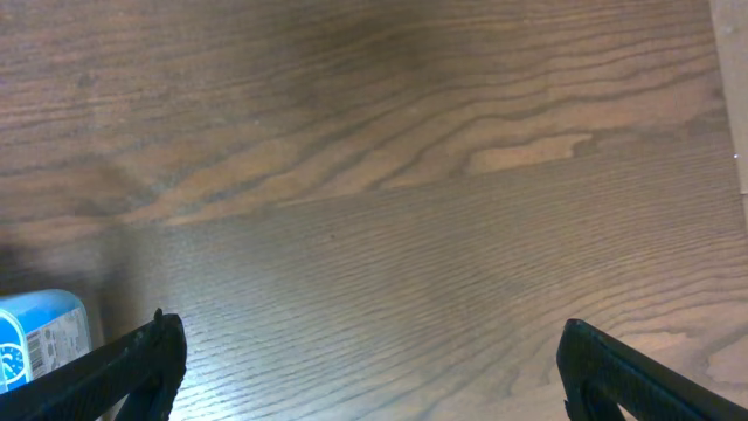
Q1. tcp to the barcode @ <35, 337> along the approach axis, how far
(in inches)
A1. 3.0

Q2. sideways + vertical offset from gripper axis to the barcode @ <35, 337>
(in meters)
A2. 0.175 left, 0.071 down

